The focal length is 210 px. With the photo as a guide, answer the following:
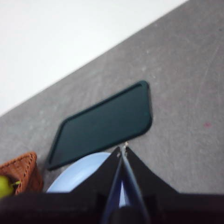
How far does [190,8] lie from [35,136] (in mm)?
602

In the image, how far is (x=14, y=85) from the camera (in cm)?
95.5

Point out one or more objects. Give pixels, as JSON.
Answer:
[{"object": "plate", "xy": [86, 175]}]

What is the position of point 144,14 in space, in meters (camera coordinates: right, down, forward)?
(0.109, -0.335, 0.717)

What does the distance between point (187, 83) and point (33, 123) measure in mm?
549

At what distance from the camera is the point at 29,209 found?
54mm

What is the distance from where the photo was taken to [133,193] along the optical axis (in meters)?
0.089

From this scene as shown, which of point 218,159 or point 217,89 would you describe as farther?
point 217,89

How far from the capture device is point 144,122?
1.252 feet

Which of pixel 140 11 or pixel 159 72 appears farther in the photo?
pixel 140 11

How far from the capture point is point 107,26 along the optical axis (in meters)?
0.754

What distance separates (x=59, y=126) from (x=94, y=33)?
38.9 cm

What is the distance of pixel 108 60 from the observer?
72.7 cm

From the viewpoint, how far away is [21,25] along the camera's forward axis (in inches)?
30.44

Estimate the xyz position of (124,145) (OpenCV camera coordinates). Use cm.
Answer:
(2.2, 6.1, 38.0)

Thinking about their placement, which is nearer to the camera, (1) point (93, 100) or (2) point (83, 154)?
(2) point (83, 154)

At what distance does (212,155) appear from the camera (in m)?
0.271

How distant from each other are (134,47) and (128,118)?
337mm
